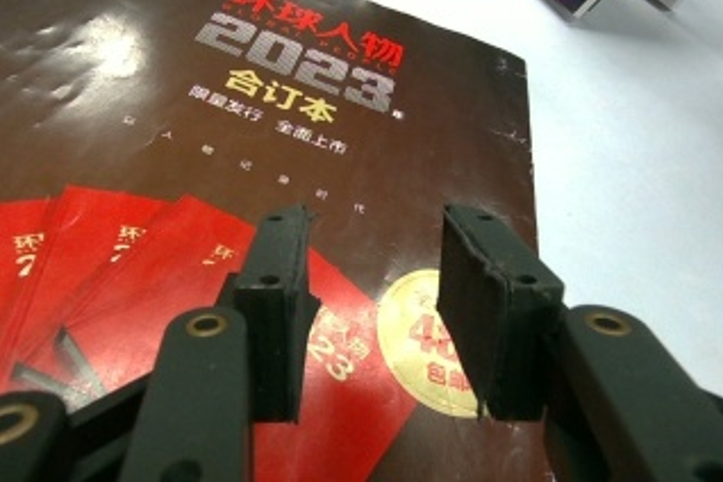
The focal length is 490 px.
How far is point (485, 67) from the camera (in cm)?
23.2
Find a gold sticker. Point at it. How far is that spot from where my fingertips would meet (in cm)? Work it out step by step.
Where the fingertips would meet: pixel (378, 241), depth ≈ 11.4 cm
Gold sticker: pixel (424, 339), depth ≈ 13.7 cm
Forward = object depth − fingertip depth = 13.7 − 11.4 = 2.3 cm
Right of the fingertips ≈ 1.5 cm
Down from the fingertips ≈ 2.9 cm
Distance = √(forward² + right² + down²) = √(2.3² + 1.5² + 2.9²) = 4.0 cm
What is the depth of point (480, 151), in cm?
19.4
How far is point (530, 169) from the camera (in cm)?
19.6
